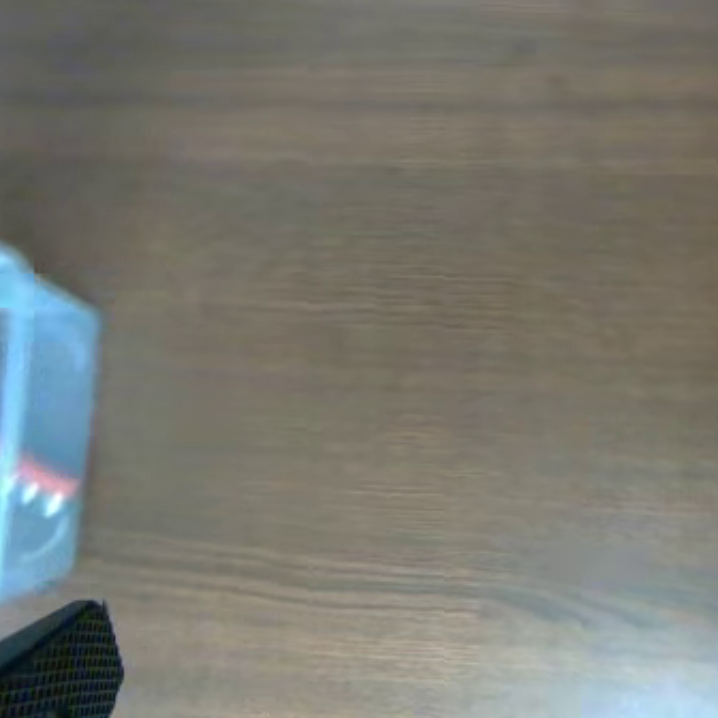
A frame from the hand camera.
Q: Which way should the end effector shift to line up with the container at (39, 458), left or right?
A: Left
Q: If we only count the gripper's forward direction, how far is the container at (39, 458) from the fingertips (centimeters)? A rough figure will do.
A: ~24 centimeters
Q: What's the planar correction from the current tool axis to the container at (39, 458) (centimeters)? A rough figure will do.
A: 21 centimeters left / 12 centimeters down
